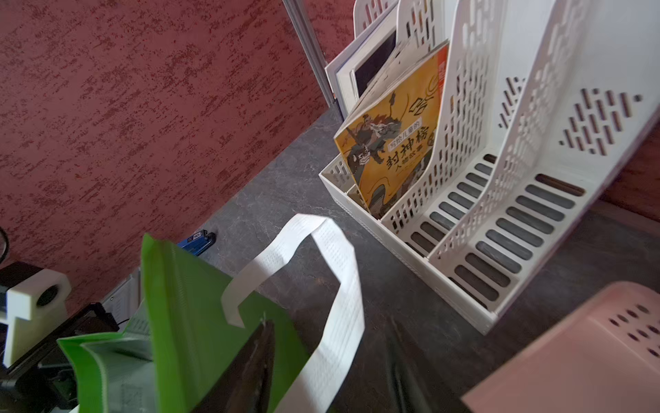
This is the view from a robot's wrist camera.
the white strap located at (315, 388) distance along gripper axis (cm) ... 1.2
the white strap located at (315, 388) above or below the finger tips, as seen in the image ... below
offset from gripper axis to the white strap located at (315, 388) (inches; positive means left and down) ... [+0.4, +2.4]
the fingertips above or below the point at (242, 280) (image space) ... below
